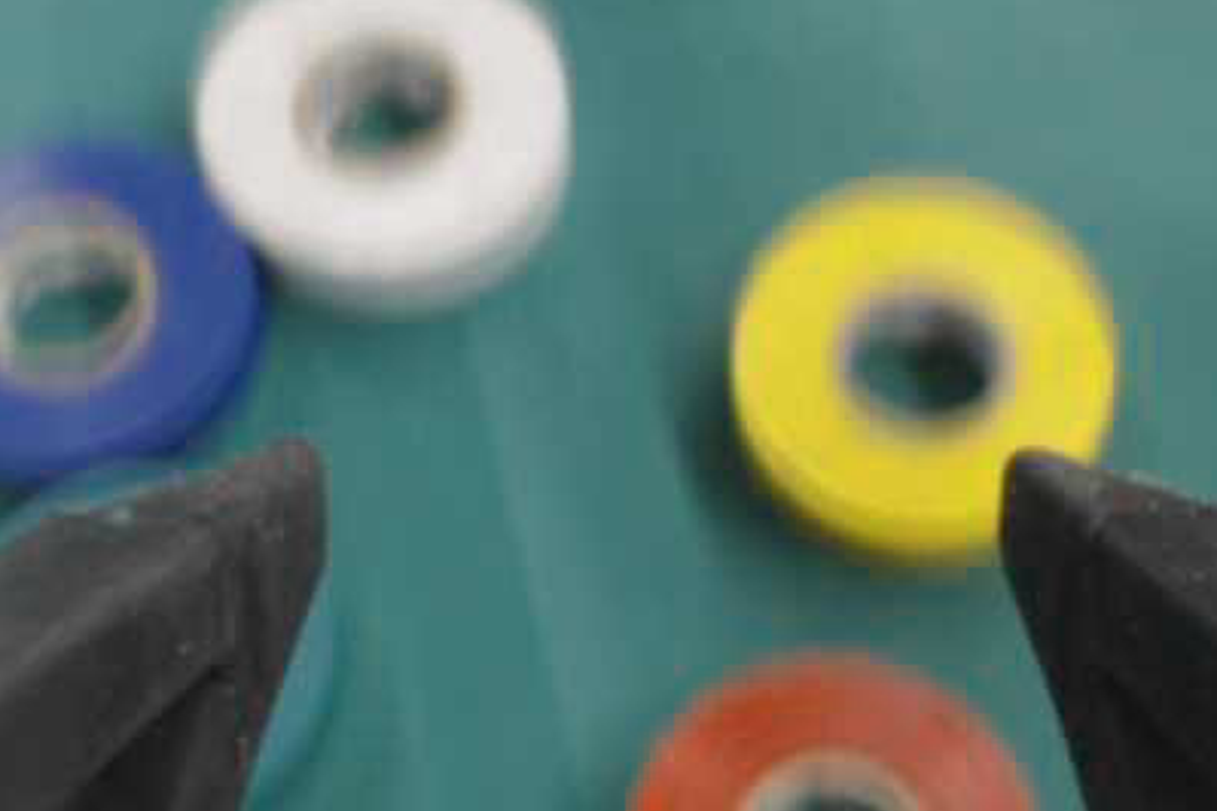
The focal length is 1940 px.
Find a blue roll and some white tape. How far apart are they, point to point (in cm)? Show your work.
Blue roll: pixel (102, 230), depth ≈ 39.2 cm
White tape: pixel (385, 224), depth ≈ 39.1 cm
Difference across the image ≈ 5.8 cm
Depth difference = 39.2 - 39.1 = 0.1 cm
Total distance = sqrt(difference across the image^2 + depth difference^2) = sqrt(5.8^2 + 0.1^2) = 5.8 cm
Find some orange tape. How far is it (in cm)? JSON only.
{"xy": [818, 727], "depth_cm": 35.3}
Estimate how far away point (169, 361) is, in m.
0.38
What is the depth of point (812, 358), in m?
0.38
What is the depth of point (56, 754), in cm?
10.4
